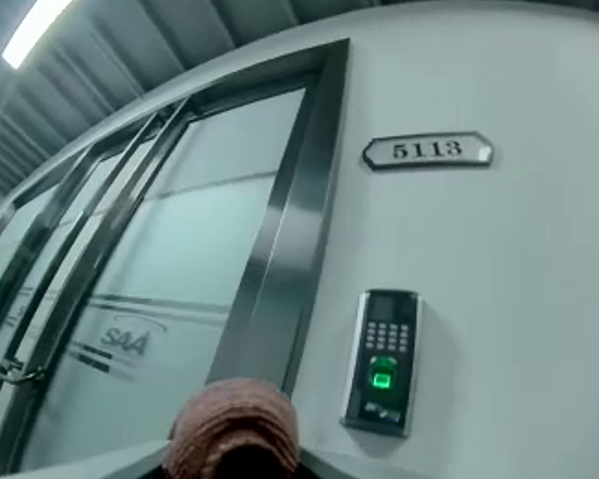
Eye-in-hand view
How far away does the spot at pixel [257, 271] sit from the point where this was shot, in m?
0.55

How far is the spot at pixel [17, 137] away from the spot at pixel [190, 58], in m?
2.85

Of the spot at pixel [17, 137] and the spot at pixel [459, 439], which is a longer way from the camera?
spot at pixel [17, 137]

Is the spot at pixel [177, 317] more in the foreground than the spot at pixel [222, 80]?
Yep

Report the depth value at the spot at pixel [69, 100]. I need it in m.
2.27

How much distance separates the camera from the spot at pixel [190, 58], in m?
2.05

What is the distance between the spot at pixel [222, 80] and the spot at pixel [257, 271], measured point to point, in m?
1.26

